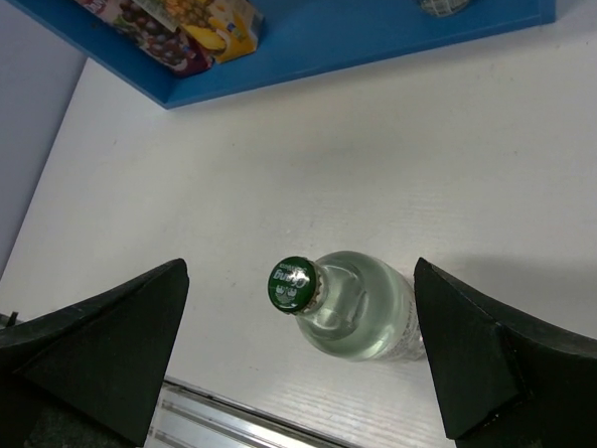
depth from camera for the surface at (593,12)
In millimeters, please. Number only.

313

Give the depth of the surface at (73,128) relative to the camera. In millimeters, please. Number only.

765

Which has the lower depth value, the surface at (312,447) or the surface at (544,269)?

surface at (544,269)

